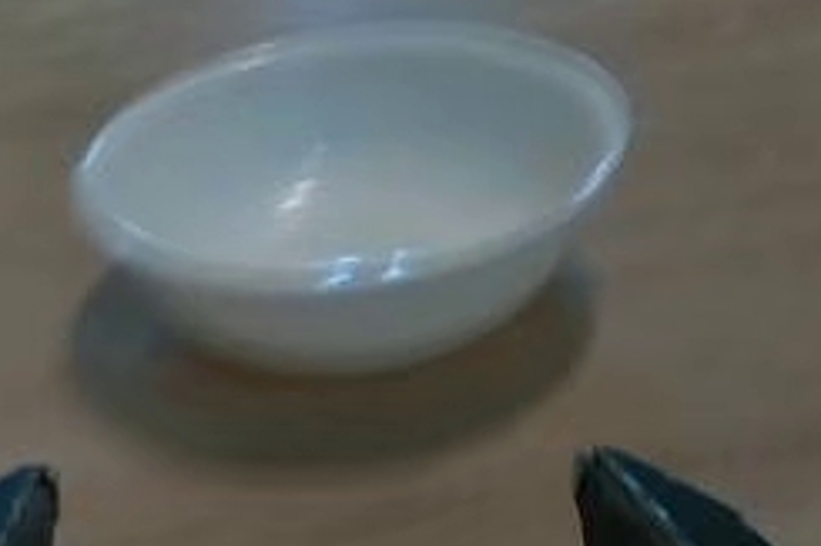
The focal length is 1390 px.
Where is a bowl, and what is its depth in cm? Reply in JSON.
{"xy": [350, 189], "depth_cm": 42.1}
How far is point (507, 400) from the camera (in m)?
0.345
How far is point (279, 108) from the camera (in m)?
0.427
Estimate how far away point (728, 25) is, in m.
0.520
